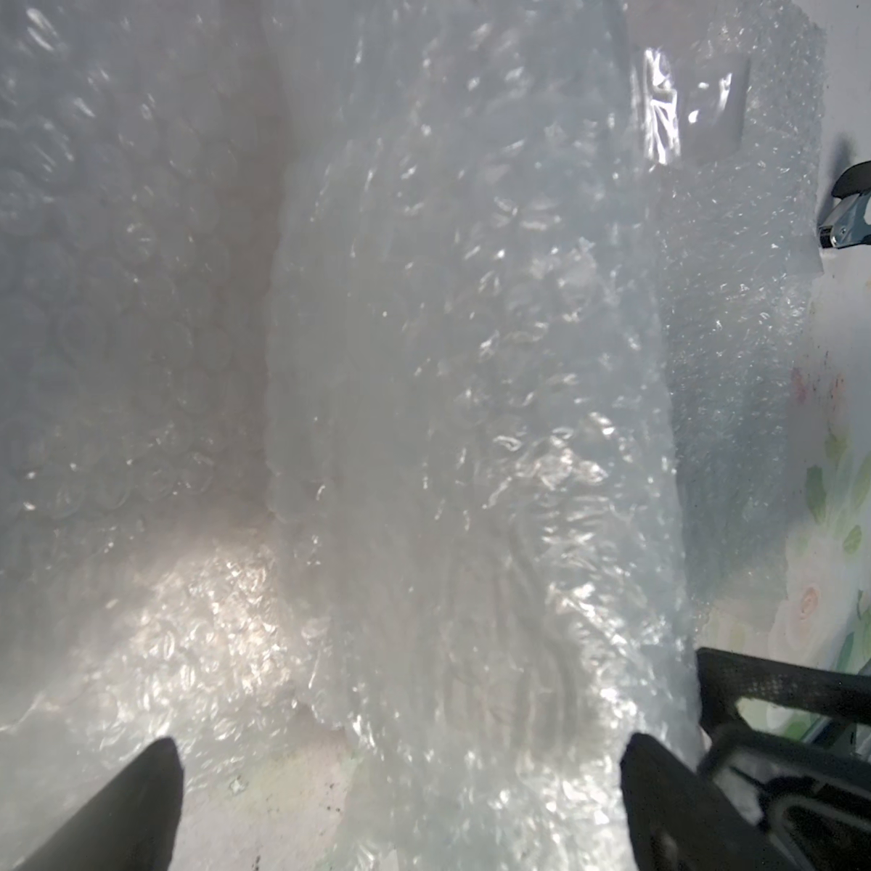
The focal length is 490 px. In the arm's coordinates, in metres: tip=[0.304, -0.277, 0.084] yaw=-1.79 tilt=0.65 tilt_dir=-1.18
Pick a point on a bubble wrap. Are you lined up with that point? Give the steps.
Bubble wrap: pixel (3, 173)
Where the gripper would land, going straight down: (291, 608)
Offset right in the image ≈ -0.062 m
Offset up in the image ≈ 0.107 m
Image right, in the arm's axes = (cos(yaw), sin(yaw)) = (cos(-1.79), sin(-1.79)) = (-0.217, -0.976)
Image up, in the arm's axes = (-sin(yaw), cos(yaw)) = (0.976, -0.217)
Move = offset right · image right + offset up · image up = -0.062 · (-0.217, -0.976) + 0.107 · (0.976, -0.217) = (0.118, 0.037) m
Target = tip + move = (0.304, -0.277) + (0.118, 0.037) = (0.422, -0.240) m
Distance to move = √(0.118² + 0.037²) = 0.124 m
Lined up (within 0.02 m)? 0.124 ≥ 0.02, so no
